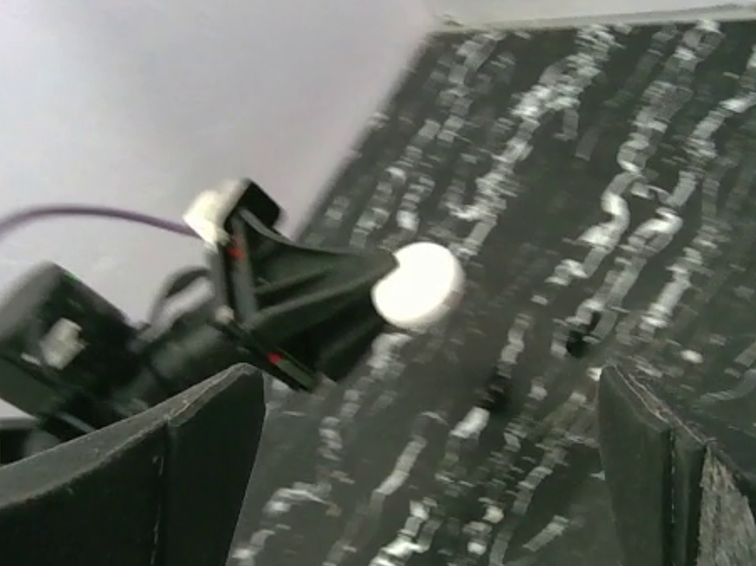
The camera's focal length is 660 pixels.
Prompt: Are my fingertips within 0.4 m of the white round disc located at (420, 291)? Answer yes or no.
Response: yes

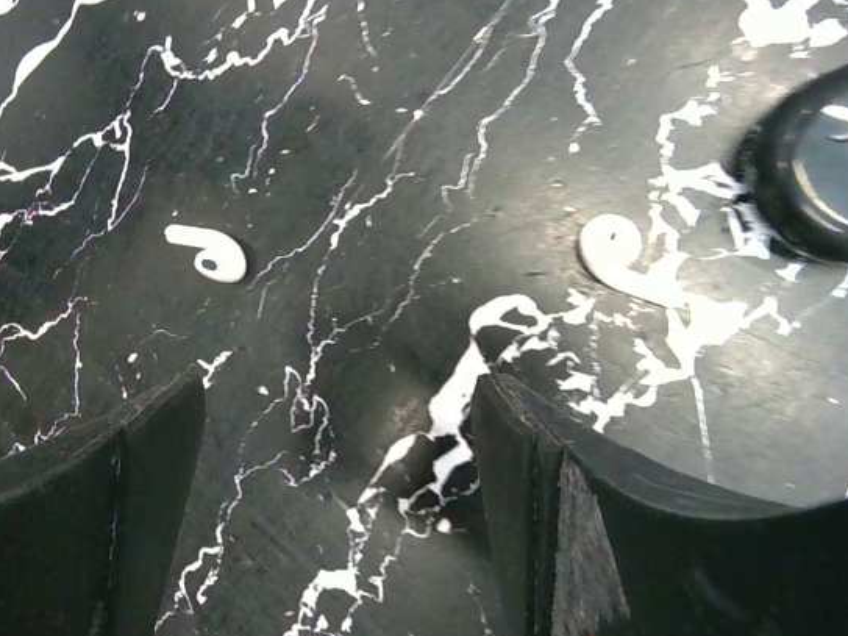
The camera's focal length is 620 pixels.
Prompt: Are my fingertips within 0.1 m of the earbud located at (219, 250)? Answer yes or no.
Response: yes

